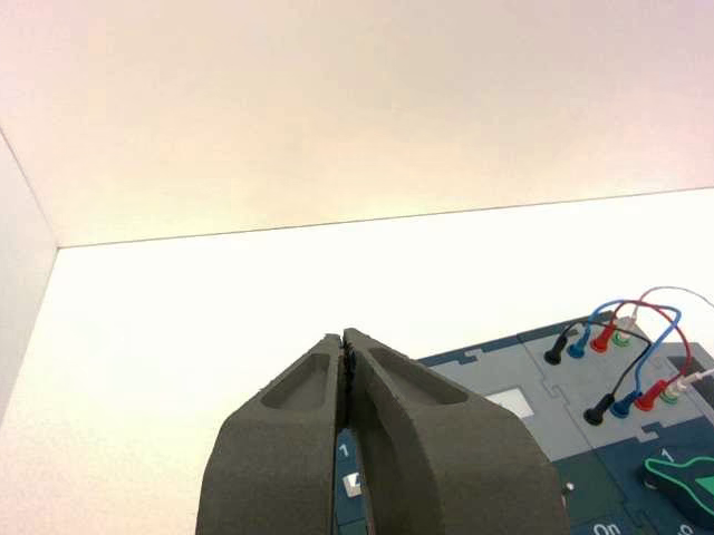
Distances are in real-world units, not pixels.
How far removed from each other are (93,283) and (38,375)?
0.127 m

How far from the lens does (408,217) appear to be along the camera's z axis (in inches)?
25.59

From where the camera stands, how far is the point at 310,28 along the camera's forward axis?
1.443 feet

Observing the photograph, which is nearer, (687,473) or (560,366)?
(687,473)

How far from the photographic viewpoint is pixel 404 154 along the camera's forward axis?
1.857 ft

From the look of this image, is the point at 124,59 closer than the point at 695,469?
No

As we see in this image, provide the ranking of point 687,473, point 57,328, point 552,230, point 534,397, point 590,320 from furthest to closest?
point 552,230 > point 57,328 > point 590,320 > point 534,397 > point 687,473

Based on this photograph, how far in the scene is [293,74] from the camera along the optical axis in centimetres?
46.6

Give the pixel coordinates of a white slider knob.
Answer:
[353, 483]

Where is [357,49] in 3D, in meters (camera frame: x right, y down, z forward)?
(-0.001, -0.209, 0.465)

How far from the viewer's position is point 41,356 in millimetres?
483

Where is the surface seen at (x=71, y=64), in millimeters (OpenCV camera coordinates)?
(-258, -185, 413)

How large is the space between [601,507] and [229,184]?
0.452 m

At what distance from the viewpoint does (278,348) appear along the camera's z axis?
0.508 metres

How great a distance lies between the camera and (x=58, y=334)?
50.3 cm

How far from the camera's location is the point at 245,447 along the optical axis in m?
0.074

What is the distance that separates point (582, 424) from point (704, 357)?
138mm

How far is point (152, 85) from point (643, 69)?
51.8 centimetres
